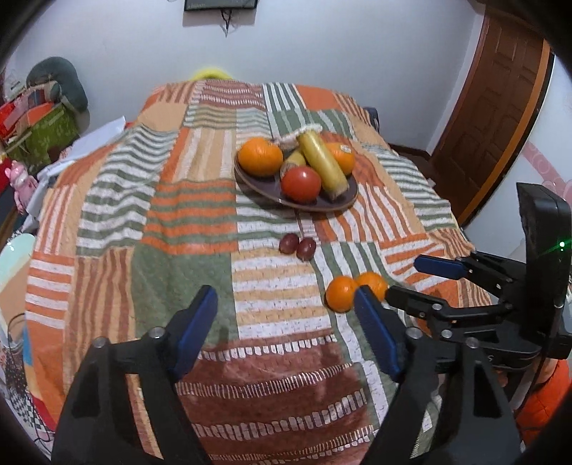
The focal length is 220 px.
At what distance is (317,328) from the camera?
0.604 feet

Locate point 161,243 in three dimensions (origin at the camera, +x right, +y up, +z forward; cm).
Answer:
(-13.8, -1.4, 21.4)

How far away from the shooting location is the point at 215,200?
268mm

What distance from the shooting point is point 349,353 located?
16.8 cm

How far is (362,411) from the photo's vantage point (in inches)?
5.15

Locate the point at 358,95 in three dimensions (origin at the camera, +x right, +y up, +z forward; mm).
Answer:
(520, 994, 1341)

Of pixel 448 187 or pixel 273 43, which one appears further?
pixel 448 187

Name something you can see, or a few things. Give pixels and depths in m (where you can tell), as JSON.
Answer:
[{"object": "dark plate", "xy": [264, 187], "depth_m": 0.284}, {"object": "wooden door", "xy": [500, 107]}, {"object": "red tomato", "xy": [300, 183], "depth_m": 0.260}, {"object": "cushion", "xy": [70, 80]}]

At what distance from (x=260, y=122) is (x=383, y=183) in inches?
11.46

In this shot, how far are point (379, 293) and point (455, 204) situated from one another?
1.95m

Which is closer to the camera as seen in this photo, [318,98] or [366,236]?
[366,236]

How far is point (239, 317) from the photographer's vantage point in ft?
0.59

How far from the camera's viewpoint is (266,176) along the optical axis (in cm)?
30.0

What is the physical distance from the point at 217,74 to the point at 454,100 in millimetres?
2040

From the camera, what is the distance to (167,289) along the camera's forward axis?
0.581 feet

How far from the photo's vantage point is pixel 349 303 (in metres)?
0.19

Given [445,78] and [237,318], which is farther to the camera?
[445,78]

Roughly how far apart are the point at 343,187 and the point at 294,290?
0.15 meters
